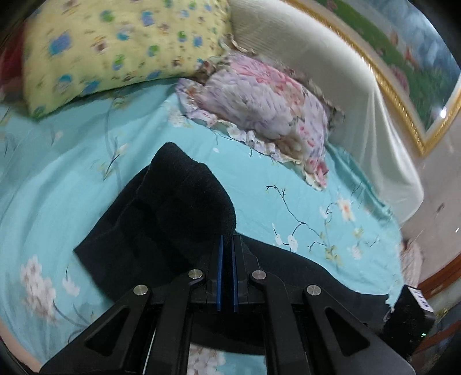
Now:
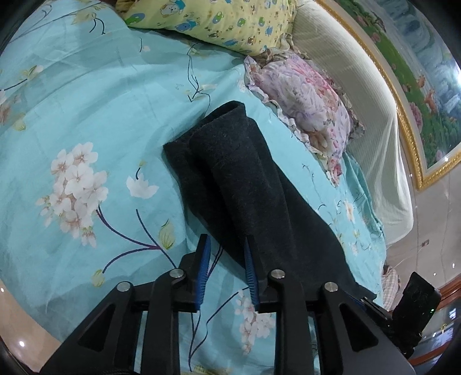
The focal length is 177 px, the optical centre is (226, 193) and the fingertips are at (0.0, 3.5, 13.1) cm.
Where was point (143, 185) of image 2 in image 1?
[72, 285]
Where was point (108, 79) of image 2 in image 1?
[30, 194]
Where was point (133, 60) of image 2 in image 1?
[46, 160]
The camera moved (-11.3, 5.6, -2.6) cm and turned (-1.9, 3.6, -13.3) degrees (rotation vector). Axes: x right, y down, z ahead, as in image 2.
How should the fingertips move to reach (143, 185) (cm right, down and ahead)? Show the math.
Same point in image 1: (72, 285)
Lens distortion: too large to triangulate
Depth ≈ 12.7 cm
Right of the camera ≈ -6.5 cm
Down from the camera ≈ -0.6 cm
Offset = (right, down, depth) − fingertips = (-6.5, -0.6, 12.7) − (0.0, 3.5, 13.1) = (-6.5, -4.1, -0.4) cm
Between the fingers? no
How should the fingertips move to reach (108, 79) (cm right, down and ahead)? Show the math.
Same point in image 1: (30, 194)
Lens distortion: too large to triangulate
Depth ≈ 12.1 cm
Right of the camera ≈ -12.0 cm
Down from the camera ≈ -11.5 cm
Offset = (right, down, depth) − fingertips = (-12.0, -11.5, 12.1) − (0.0, 3.5, 13.1) = (-12.0, -15.0, -1.0) cm
Between the fingers? no
